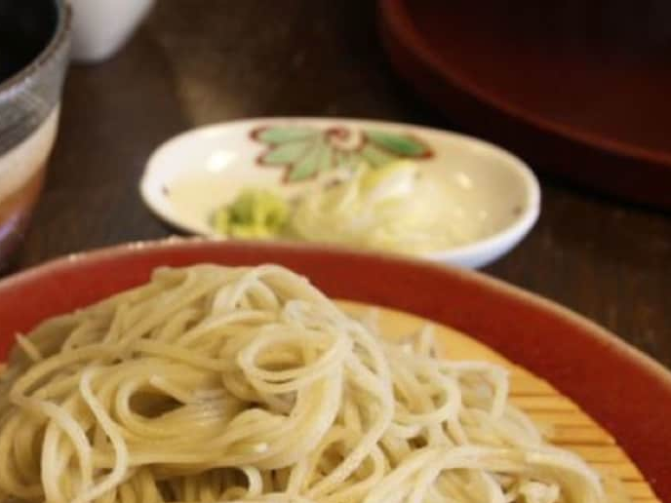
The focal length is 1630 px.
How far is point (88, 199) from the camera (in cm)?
48.2
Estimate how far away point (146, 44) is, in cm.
57.4
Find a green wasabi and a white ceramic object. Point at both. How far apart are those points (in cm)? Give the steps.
Green wasabi: at (252, 215), depth ≈ 46.1 cm
White ceramic object: at (337, 145), depth ≈ 48.6 cm
Gap in the image plane ≈ 3.6 cm
Depth gap = 48.6 - 46.1 = 2.5 cm
Straight-line distance = √(gap in the image plane² + depth gap²) = √(3.6² + 2.5²) = 4.4 cm
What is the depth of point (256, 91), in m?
0.542
